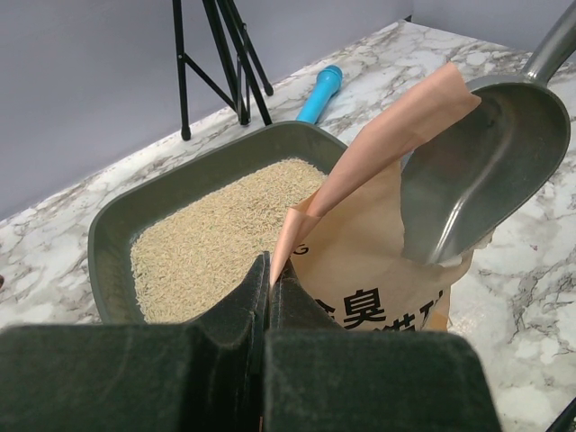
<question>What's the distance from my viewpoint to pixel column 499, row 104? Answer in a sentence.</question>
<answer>Pixel column 499, row 104 sits 18.3 cm from the camera.</answer>
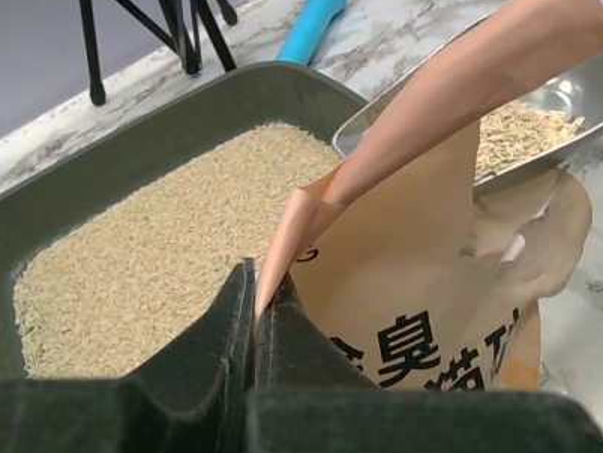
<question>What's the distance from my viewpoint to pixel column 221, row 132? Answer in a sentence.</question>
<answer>Pixel column 221, row 132 sits 57.1 cm from the camera.</answer>
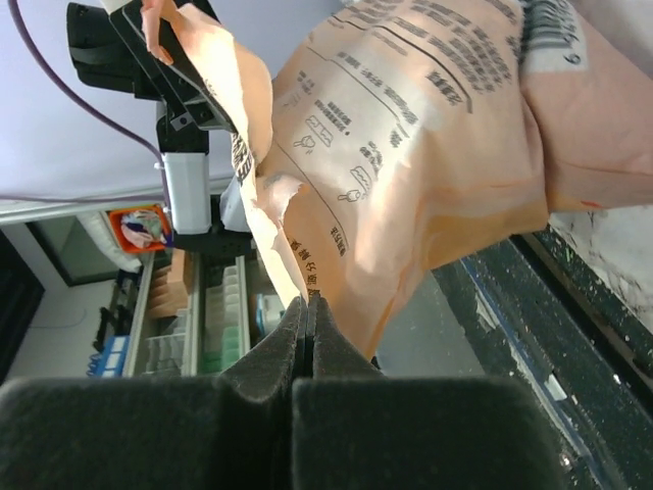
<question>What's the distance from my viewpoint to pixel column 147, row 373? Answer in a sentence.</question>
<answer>Pixel column 147, row 373 sits 218.3 cm from the camera.</answer>
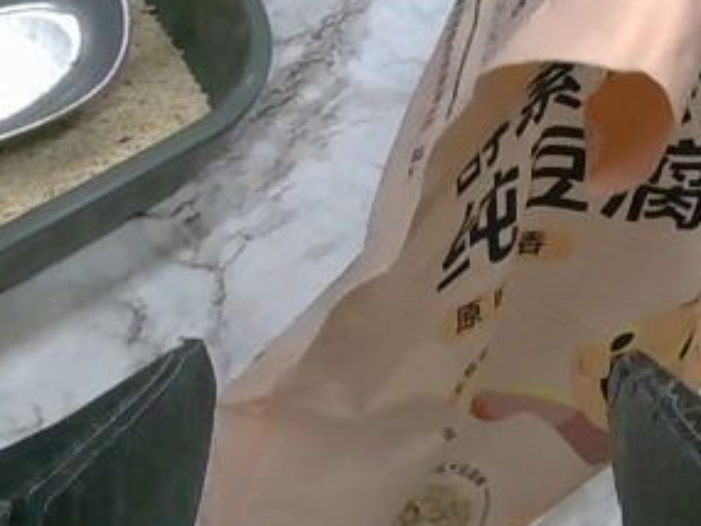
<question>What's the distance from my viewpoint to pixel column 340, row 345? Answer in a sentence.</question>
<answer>Pixel column 340, row 345 sits 22.4 cm from the camera.</answer>
